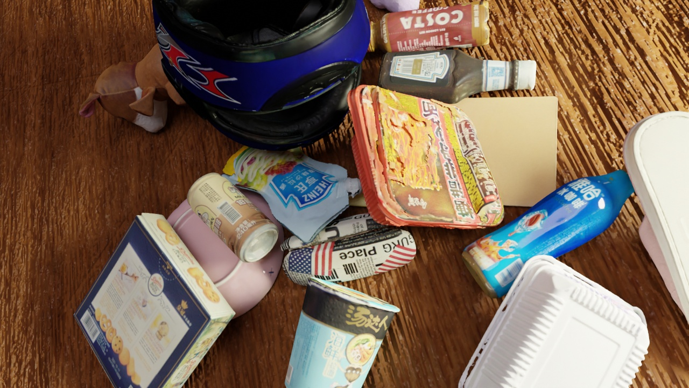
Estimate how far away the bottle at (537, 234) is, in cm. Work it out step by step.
Opposite edges: (474, 278), (630, 179)
True size ~ 20.0 cm
Size in pixels = sqrt((630 - 474)**2 + (278 - 179)**2) = 185 px
Focal length ~ 490 px
Depth = focal length * true size / size in pixels = 490 * 20.0 / 185 = 53.0 cm
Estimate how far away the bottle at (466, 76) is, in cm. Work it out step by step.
Opposite edges: (379, 76), (535, 76)
True size ~ 20.3 cm
Size in pixels = 535 - 379 = 156 px
Depth = focal length * true size / size in pixels = 490 * 20.3 / 156 = 63.8 cm
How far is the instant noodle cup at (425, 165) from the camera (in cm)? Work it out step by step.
Opposite edges: (349, 92), (501, 221)
True size ~ 22.4 cm
Size in pixels = sqrt((501 - 349)**2 + (221 - 92)**2) = 199 px
Depth = focal length * true size / size in pixels = 490 * 22.4 / 199 = 55.2 cm
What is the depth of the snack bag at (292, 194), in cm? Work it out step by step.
Opposite edges: (244, 146), (332, 220)
True size ~ 14.8 cm
Size in pixels = sqrt((332 - 244)**2 + (220 - 146)**2) = 115 px
Depth = focal length * true size / size in pixels = 490 * 14.8 / 115 = 63.1 cm
